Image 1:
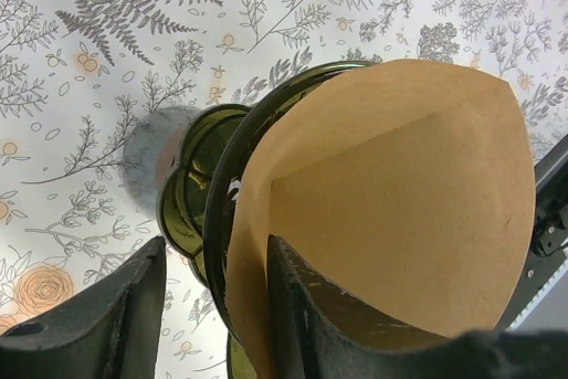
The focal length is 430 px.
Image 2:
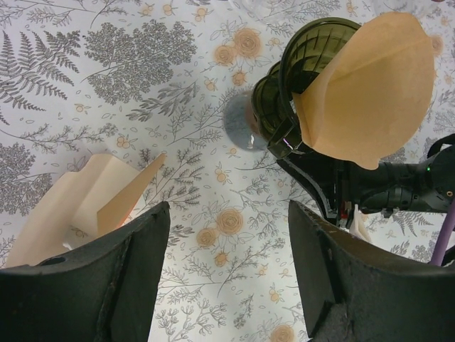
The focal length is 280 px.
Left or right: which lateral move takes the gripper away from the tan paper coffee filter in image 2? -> left
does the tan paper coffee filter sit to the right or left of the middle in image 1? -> right
